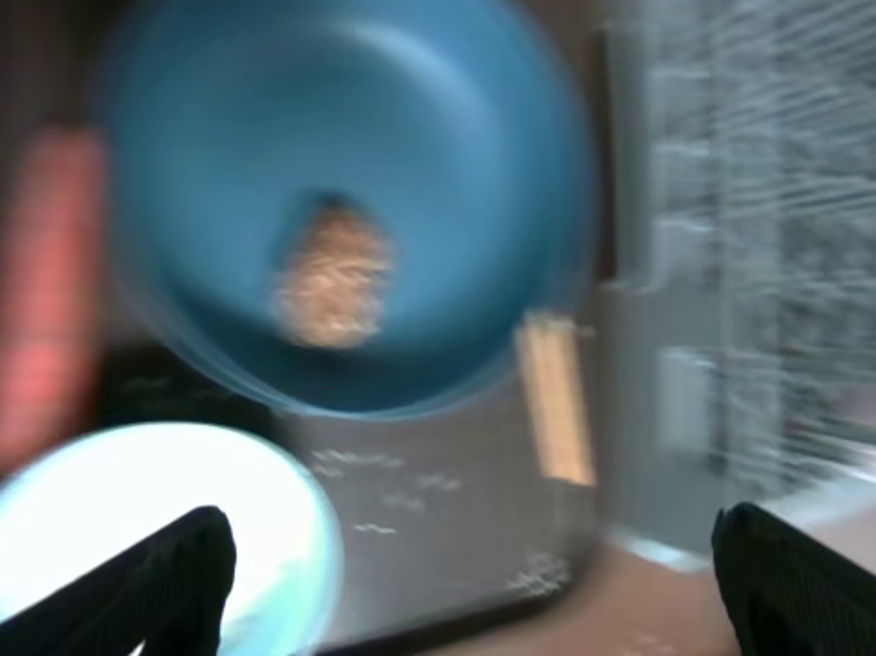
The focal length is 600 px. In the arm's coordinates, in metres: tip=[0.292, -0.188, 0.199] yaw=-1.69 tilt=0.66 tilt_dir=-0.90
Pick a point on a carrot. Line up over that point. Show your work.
Carrot: pixel (43, 316)
Going straight down, the gripper lands at: (276, 404)
Gap right in the image ≈ -0.080 m
Gap up in the image ≈ 0.034 m
Image right, in the arm's axes = (cos(yaw), sin(yaw)) = (cos(-1.69), sin(-1.69)) = (-0.119, -0.993)
Image up, in the arm's axes = (-sin(yaw), cos(yaw)) = (0.993, -0.119)
Move = gap right × image right + gap up × image up = -0.080 × (-0.119, -0.993) + 0.034 × (0.993, -0.119) = (0.043, 0.075) m
Goal = tip + move = (0.292, -0.188) + (0.043, 0.075) = (0.335, -0.113) m
Length of the move = √(0.043² + 0.075²) = 0.086 m
Lined up to begin with (within 0.02 m)? 0.086 ≥ 0.02, so no
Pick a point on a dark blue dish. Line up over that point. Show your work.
Dark blue dish: pixel (381, 98)
Going straight down, the gripper lands at: (276, 404)
Gap right in the image ≈ 0.053 m
Gap up in the image ≈ 0.141 m
Image right, in the arm's axes = (cos(yaw), sin(yaw)) = (cos(-1.69), sin(-1.69)) = (-0.119, -0.993)
Image up, in the arm's axes = (-sin(yaw), cos(yaw)) = (0.993, -0.119)
Move = gap right × image right + gap up × image up = 0.053 × (-0.119, -0.993) + 0.141 × (0.993, -0.119) = (0.134, -0.069) m
Goal = tip + move = (0.292, -0.188) + (0.134, -0.069) = (0.426, -0.257) m
Length of the move = √(0.134² + (-0.069)²) = 0.151 m
Lined up to begin with (within 0.02 m)? 0.151 ≥ 0.02, so no
